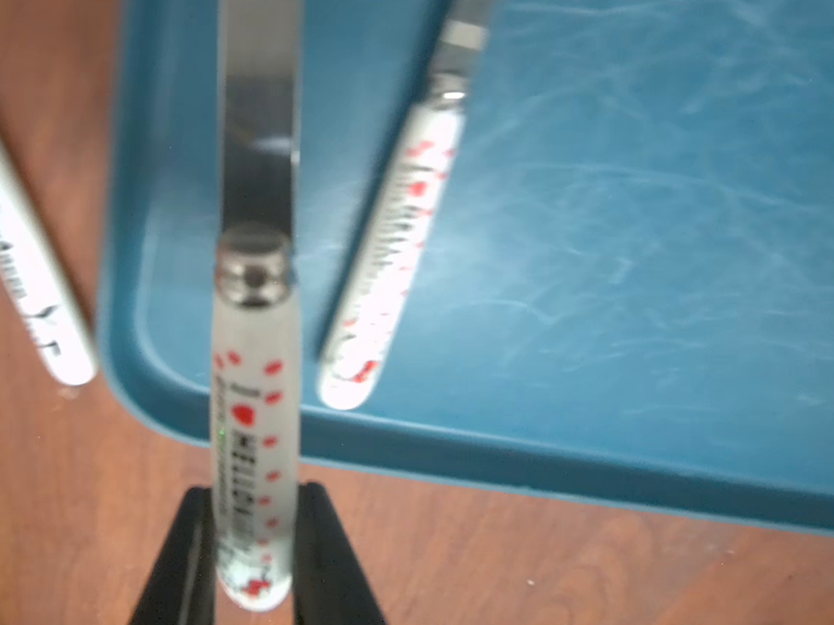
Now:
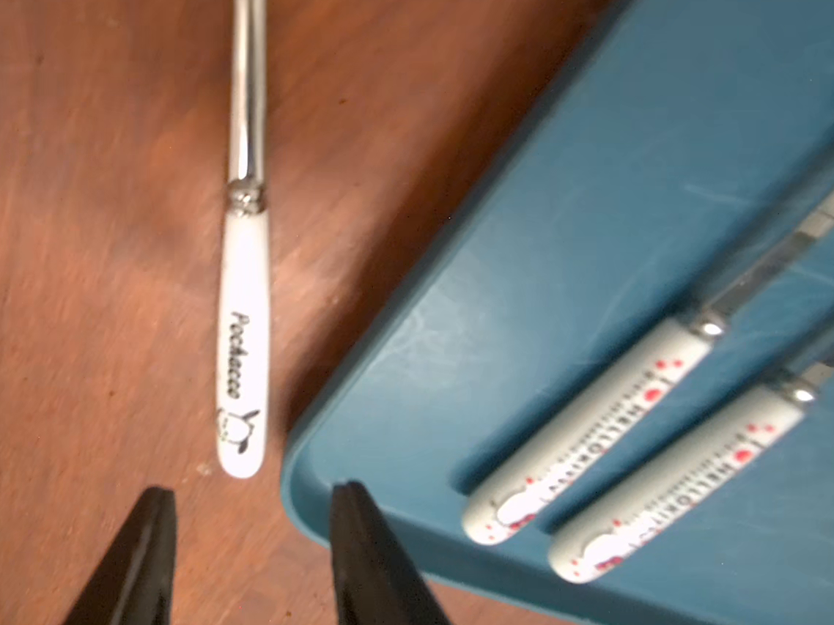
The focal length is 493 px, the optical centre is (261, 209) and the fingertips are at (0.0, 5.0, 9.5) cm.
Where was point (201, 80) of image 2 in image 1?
out of view
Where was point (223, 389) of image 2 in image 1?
[10, 291]
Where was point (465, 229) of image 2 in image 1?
[158, 58]
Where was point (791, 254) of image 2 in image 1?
out of view
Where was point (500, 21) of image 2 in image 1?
out of view
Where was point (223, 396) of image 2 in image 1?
[13, 298]
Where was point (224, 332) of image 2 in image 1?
out of view
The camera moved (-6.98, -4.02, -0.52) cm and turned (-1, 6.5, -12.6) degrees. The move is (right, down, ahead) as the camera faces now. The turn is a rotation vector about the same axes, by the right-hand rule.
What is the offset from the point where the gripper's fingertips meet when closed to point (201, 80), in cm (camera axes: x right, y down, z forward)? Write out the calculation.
Match in image 1: out of view, so can't triangulate
Depth by eye ≈ 9.6 cm
Right of the camera = (x − centre x) × depth ÷ focal length = (201 − 261) × 9.6 ÷ 493 = -1.2 cm
Down from the camera = (y − centre y) × depth ÷ focal length = (80 − 209) × 9.6 ÷ 493 = -2.5 cm
Offset = (right, down, depth) − fingertips = (-1.2, -2.5, 9.6) − (0.0, 5.0, 9.5) = (-1.2, -7.5, 0.1) cm
Between the fingers? no
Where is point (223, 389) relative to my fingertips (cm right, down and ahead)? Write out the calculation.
Match in image 1: (10, 291)
Lens distortion: small
With the camera's turn undone = (10, 291) rotated by (1, -6.5, 12.6) degrees = (-76, 221)
Parallax in x = -76 − 223 = -299 px
Pixels from centre = -76 − 261 = -337 px
Depth = (focal length × move right − pixels from centre × move ahead) ÷ parallax = (493 × (-6.98) − (-337) × (-0.52)) ÷ (-299) = (-3441.14 − 175.24) ÷ (-299) = -3616.38 ÷ (-299) = 12.1 cm
Right of the camera ≈ -0.9 cm
Down from the camera ≈ 4.1 cm
Offset = (right, down, depth) − fingertips = (-0.9, 4.1, 12.1) − (0.0, 5.0, 9.5) = (-0.9, -0.9, 2.6) cm
Between the fingers? no
